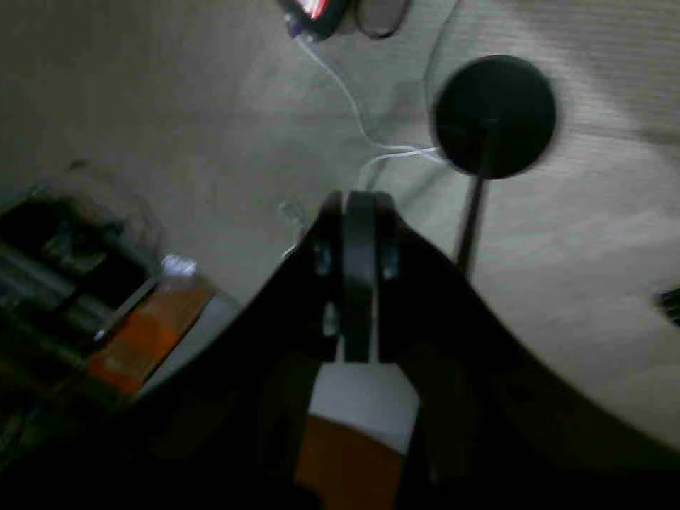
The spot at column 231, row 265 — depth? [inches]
Maybe 46.3 in.

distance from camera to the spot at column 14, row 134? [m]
I'd say 1.128 m.

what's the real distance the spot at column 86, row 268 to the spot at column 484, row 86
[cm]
The distance is about 104.3 cm.

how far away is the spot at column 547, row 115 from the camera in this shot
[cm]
The camera is 60.6 cm from the spot at column 547, row 115.

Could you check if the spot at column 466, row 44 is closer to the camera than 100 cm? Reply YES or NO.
YES

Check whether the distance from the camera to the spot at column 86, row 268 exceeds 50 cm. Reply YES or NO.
YES

